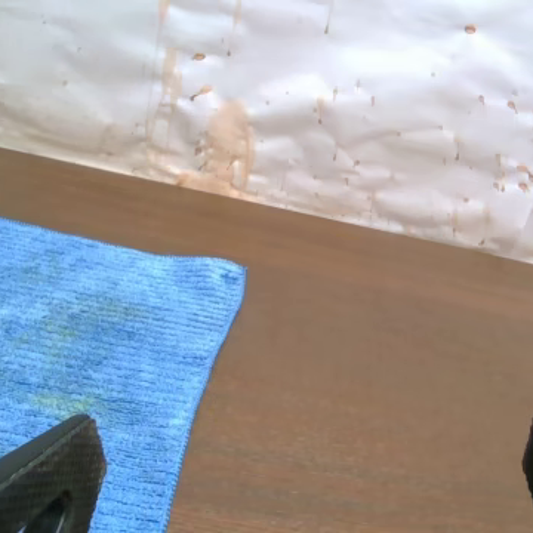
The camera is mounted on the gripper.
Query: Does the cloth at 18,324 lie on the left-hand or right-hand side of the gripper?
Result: Left, that's it.
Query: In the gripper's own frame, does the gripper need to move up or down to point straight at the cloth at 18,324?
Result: Move down.
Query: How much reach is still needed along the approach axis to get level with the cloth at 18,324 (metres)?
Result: 0.205 m ahead.
